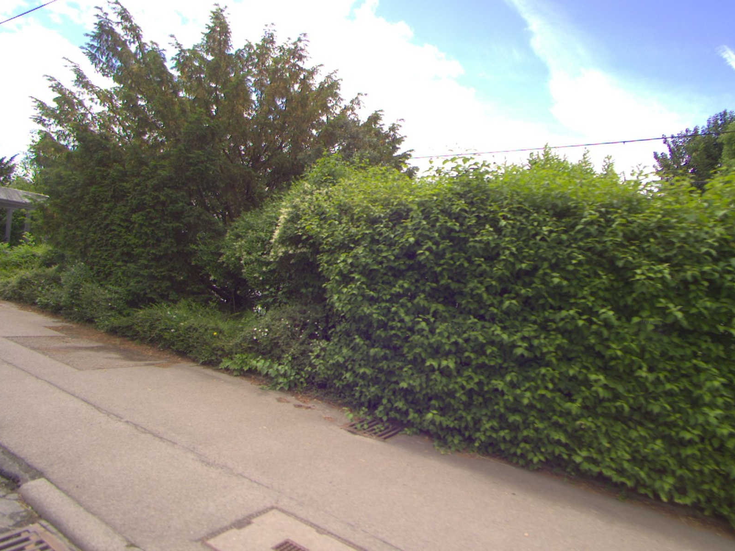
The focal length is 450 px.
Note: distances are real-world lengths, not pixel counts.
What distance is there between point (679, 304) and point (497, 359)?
1.47 meters

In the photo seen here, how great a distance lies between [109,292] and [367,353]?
5451 mm

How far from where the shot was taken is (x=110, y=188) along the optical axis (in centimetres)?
797

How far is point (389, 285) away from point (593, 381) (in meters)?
2.08

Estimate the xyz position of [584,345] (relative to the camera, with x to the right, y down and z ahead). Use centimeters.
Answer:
(182, 56, 369)

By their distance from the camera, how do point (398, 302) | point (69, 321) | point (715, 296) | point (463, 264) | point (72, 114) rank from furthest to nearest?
point (69, 321) → point (72, 114) → point (398, 302) → point (463, 264) → point (715, 296)

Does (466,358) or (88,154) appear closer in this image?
(466,358)

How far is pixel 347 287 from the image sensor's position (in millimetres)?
5109

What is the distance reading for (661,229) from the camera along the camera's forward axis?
11.4ft

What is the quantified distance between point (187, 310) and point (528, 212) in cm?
556

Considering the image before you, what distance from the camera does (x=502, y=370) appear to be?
159 inches

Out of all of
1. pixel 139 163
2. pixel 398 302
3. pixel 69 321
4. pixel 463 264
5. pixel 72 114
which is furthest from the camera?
pixel 69 321

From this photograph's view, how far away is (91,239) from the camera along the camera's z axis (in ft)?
27.2

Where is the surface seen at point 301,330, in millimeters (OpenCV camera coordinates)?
(-861, 689, 5956)

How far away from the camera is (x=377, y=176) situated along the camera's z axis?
6.17m

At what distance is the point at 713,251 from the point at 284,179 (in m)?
7.68

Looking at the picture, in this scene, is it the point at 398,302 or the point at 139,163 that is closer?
the point at 398,302

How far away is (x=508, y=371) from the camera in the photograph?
4002 millimetres

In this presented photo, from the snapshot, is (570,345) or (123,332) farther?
(123,332)

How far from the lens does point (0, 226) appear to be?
17778mm

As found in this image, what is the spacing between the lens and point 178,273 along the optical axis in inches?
314

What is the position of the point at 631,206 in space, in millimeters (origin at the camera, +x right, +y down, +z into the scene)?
(2090, -523, 3484)

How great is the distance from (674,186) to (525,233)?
1.31m
